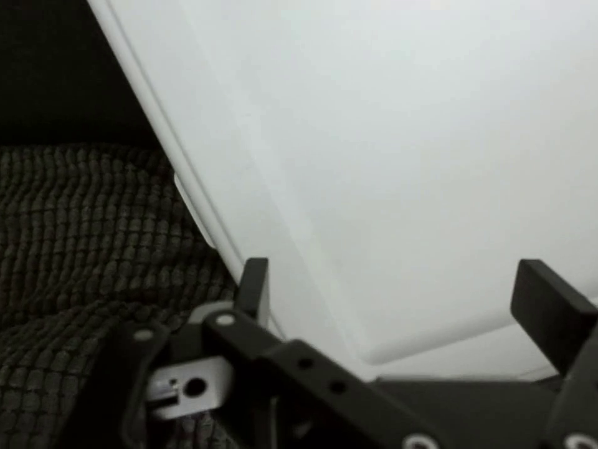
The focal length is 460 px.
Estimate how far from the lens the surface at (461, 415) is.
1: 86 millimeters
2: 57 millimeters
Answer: 1
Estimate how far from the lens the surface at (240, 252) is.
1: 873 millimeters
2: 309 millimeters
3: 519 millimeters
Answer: 2
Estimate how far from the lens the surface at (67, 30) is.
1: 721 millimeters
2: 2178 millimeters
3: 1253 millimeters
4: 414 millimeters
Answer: 4
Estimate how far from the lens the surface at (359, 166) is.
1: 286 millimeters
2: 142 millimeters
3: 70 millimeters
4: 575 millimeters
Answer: 1
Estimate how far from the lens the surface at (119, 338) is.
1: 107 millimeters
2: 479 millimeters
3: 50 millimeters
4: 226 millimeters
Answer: 1
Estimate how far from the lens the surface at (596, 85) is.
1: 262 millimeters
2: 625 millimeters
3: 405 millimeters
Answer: 1
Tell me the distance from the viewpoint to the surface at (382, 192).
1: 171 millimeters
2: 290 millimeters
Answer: 2
